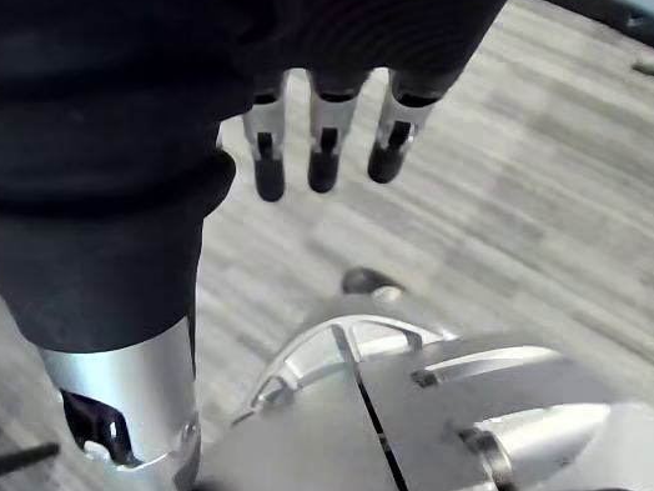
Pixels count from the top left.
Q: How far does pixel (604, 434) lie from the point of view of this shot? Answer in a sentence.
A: Pixel (604, 434) lies at roughly 0.103m from the camera.
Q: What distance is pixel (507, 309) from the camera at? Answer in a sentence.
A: The estimated depth of pixel (507, 309) from the camera is 0.548m.
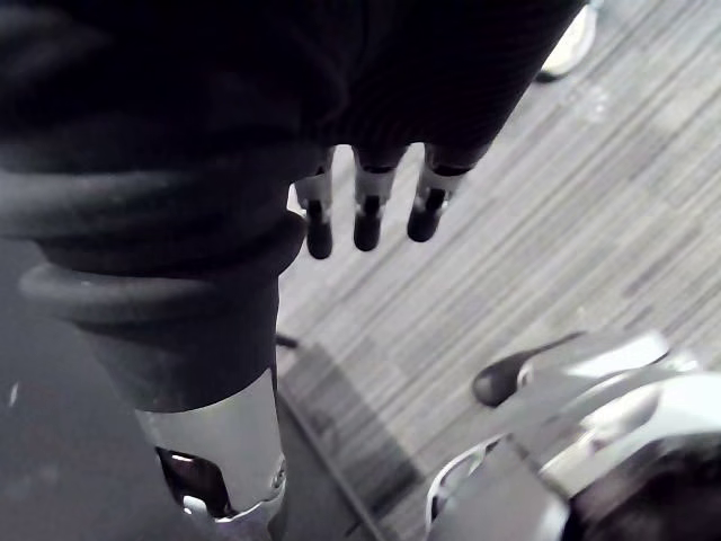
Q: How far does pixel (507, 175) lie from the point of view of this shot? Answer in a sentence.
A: Pixel (507, 175) lies at roughly 0.598m from the camera.
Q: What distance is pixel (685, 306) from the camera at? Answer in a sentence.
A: The estimated depth of pixel (685, 306) from the camera is 0.456m.
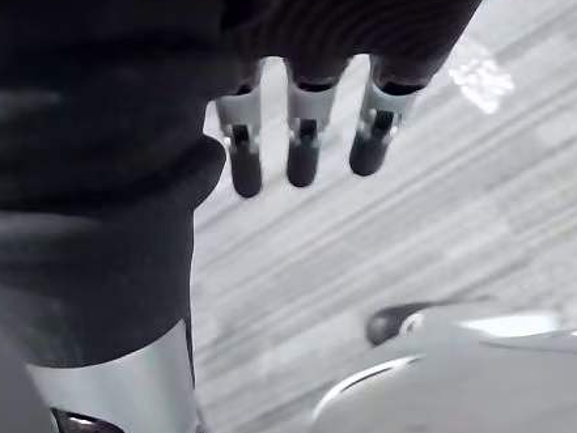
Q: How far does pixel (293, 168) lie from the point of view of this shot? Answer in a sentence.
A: Pixel (293, 168) lies at roughly 0.170m from the camera.
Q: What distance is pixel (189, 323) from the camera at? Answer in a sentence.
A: The estimated depth of pixel (189, 323) from the camera is 0.080m.
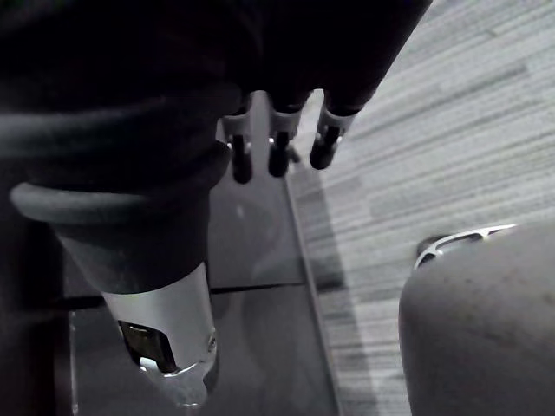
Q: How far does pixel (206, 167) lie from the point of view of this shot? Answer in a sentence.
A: Pixel (206, 167) lies at roughly 0.060m from the camera.
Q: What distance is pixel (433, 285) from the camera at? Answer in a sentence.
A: The estimated depth of pixel (433, 285) from the camera is 0.111m.
